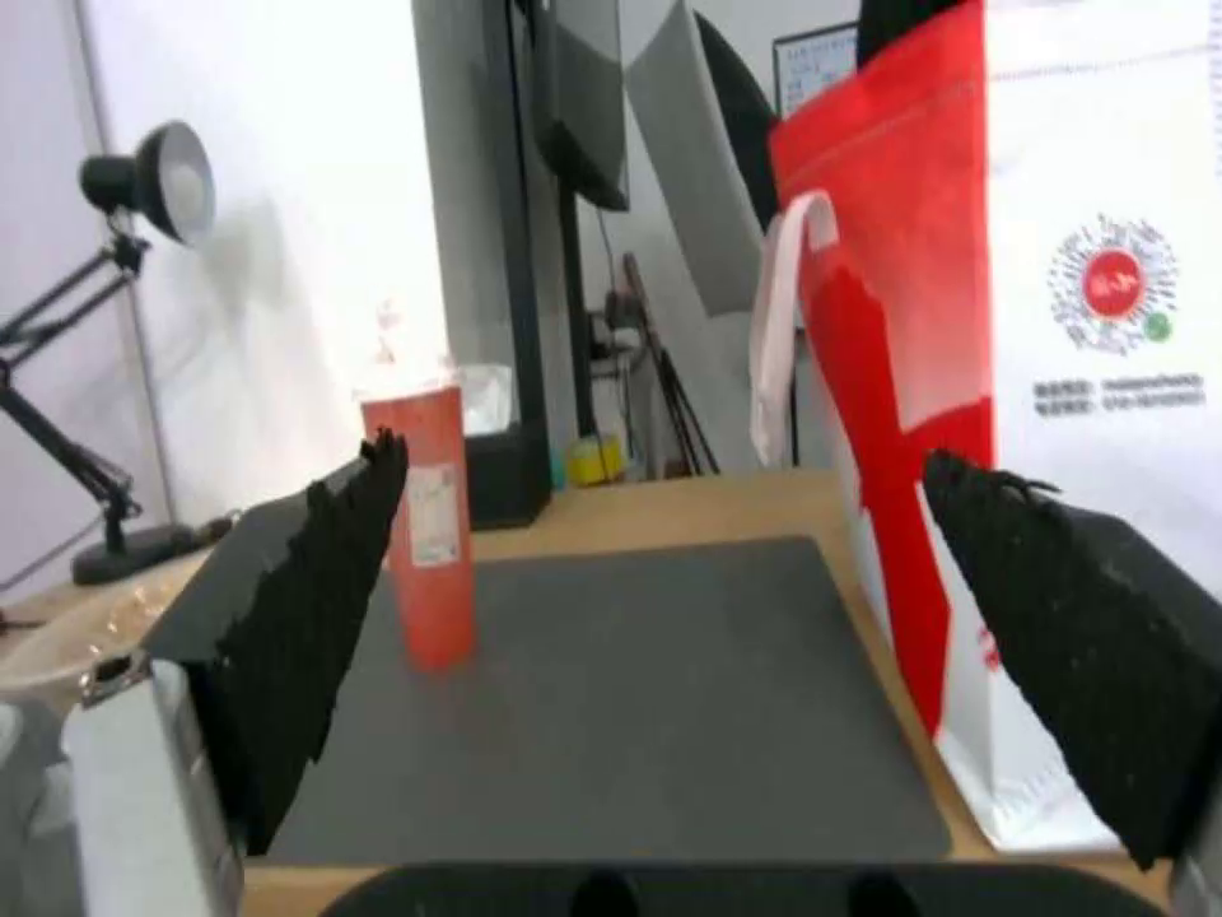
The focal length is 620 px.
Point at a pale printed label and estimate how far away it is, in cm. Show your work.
Location: (430, 485)
Endpoints: (407, 517), (457, 514)
Apparent size = sqrt((457 - 407)^2 + (517 - 514)^2) = 50 px
Real size: about 3.7 cm
Distance = focal length * real size / apparent size = 620 * 3.7 / 50 = 45.9 cm
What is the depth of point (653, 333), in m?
2.769
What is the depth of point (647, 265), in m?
2.943
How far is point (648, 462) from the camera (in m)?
2.857
